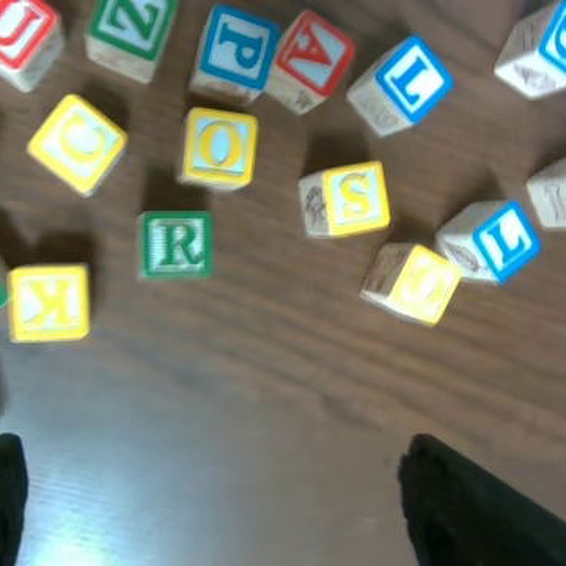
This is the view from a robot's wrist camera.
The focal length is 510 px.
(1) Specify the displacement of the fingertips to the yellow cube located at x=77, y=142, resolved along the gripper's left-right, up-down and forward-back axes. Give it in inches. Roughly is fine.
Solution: left 2 inches, then up 1 inch, then forward 6 inches
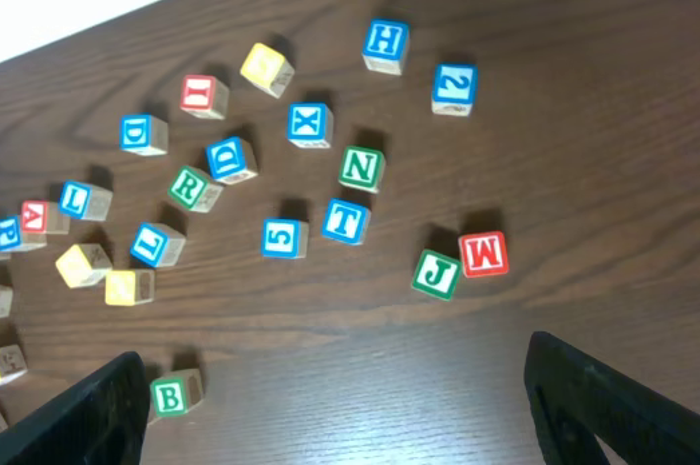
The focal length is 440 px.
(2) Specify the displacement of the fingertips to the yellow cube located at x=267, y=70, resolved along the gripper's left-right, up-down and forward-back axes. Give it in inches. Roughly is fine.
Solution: left 2 inches, then up 1 inch, then forward 12 inches
